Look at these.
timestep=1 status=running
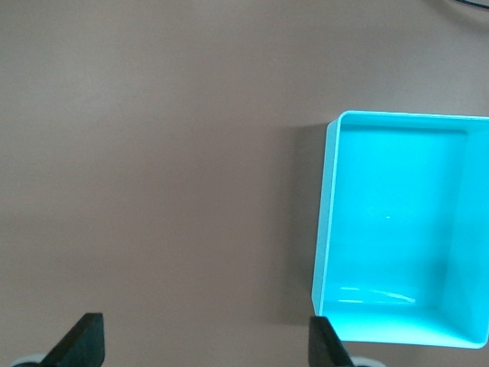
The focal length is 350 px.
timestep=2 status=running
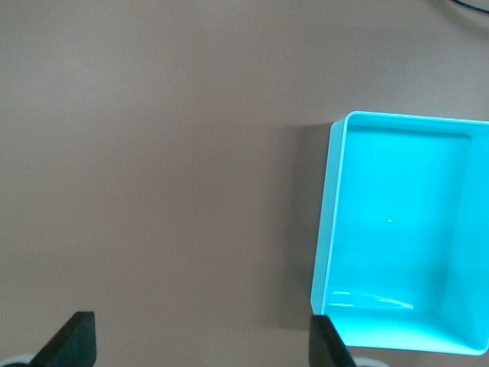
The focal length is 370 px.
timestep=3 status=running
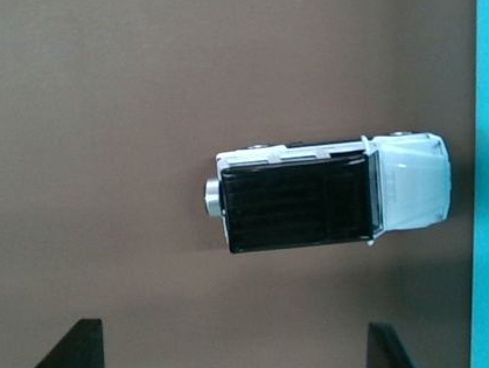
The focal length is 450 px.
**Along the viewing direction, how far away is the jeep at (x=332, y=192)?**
Approx. 21.8 centimetres

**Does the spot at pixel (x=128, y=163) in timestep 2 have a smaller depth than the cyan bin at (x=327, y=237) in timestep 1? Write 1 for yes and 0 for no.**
0

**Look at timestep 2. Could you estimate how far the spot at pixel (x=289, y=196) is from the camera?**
Approx. 58.2 centimetres

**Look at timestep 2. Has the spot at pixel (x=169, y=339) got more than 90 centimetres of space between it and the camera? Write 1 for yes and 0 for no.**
0

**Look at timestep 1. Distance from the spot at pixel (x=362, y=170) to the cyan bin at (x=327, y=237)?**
Approx. 14.5 centimetres

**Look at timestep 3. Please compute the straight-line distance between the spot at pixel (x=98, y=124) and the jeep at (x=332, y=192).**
Approx. 14.0 centimetres

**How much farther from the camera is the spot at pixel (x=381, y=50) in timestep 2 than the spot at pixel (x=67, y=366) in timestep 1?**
44.6 centimetres

